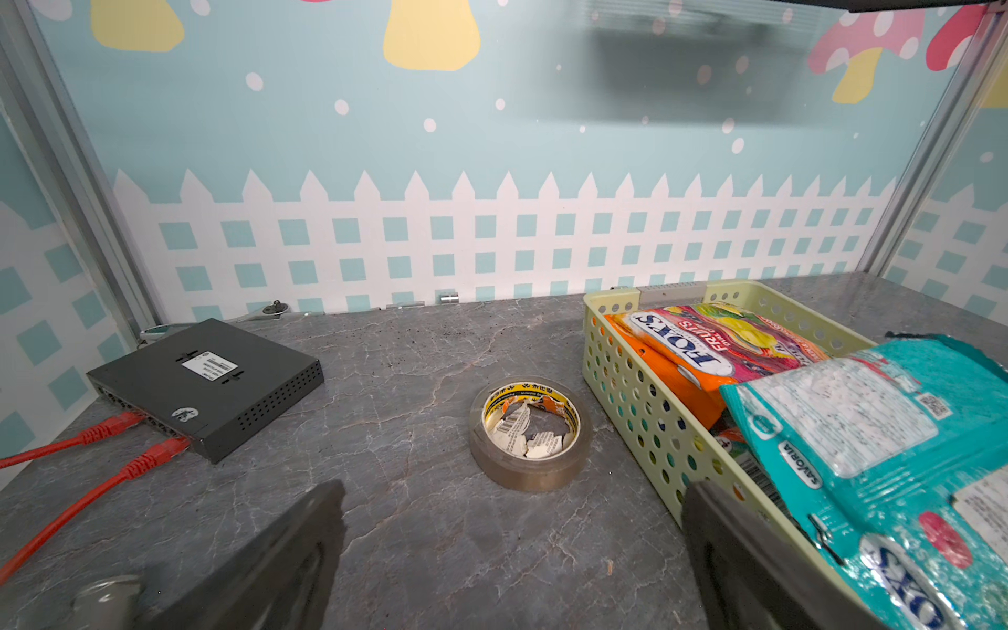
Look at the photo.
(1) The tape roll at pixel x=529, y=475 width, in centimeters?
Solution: 9.6
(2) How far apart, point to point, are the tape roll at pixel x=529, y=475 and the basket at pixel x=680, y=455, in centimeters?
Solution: 9.9
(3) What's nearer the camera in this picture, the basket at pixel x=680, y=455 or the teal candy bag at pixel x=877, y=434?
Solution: teal candy bag
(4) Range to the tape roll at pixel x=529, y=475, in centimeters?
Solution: 24.6
